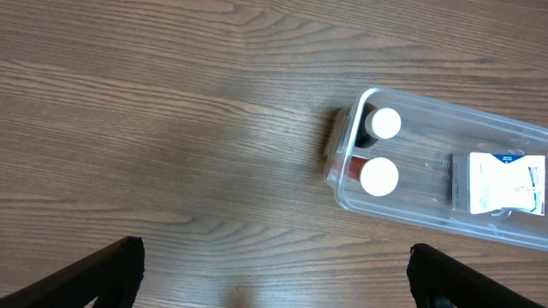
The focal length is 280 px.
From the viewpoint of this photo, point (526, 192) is 359 mm away.
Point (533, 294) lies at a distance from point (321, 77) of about 471 mm.
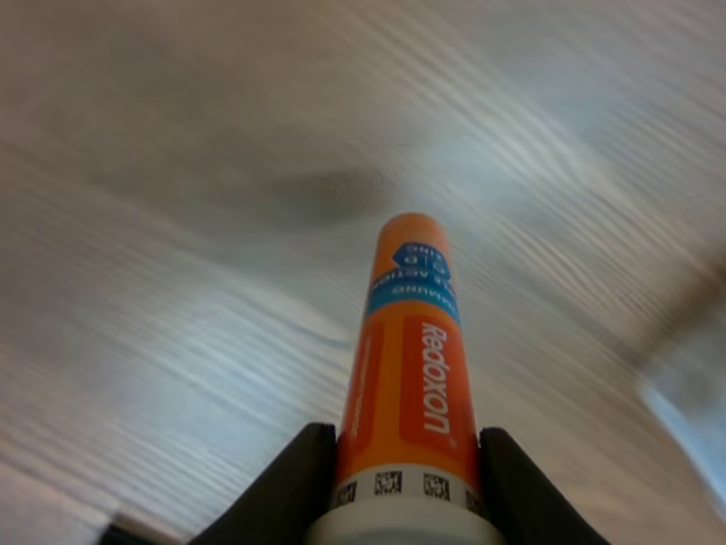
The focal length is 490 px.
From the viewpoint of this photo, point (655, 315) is 284 mm away.
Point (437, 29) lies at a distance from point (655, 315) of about 208 mm.
